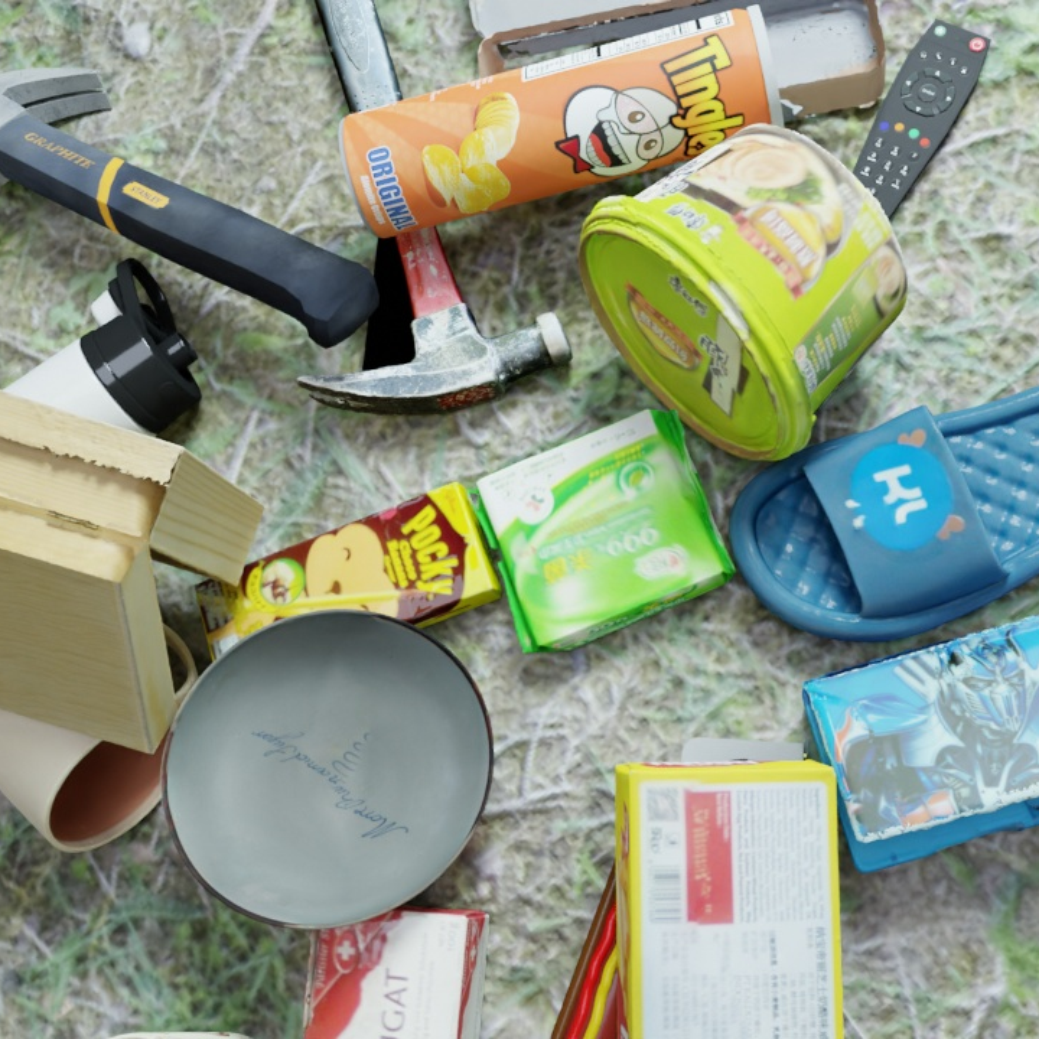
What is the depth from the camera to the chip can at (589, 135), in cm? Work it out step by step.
Edges: (348, 180), (771, 65)
Real size parallel to the image plane ≈ 21.7 cm
Apparent size = √((771 - 348)² + (180 - 65)²) = 438 px
Focal length ≈ 1320 px
Depth = focal length · real size / apparent size = 1320 · 21.7 / 438 = 65.4 cm
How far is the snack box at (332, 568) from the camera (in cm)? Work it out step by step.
Edges: (208, 646), (484, 537)
Real size parallel to the image plane ≈ 15.1 cm
Apparent size = √((484 - 208)² + (646 - 537)²) = 297 px
Depth = focal length · real size / apparent size = 1320 · 15.1 / 297 = 67.1 cm
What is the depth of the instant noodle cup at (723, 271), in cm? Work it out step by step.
Edges: (587, 215), (810, 438)
Real size parallel to the image plane ≈ 14.8 cm
Apparent size = √((810 - 587)² + (438 - 215)²) = 315 px
Depth = focal length · real size / apparent size = 1320 · 14.8 / 315 = 62.0 cm
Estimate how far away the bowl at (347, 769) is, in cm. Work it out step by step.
Edges: (164, 769), (493, 769)
Real size parallel to the image plane ≈ 15.6 cm
Apparent size = 493 - 164 = 329 px
Depth = focal length · real size / apparent size = 1320 · 15.6 / 329 = 62.6 cm
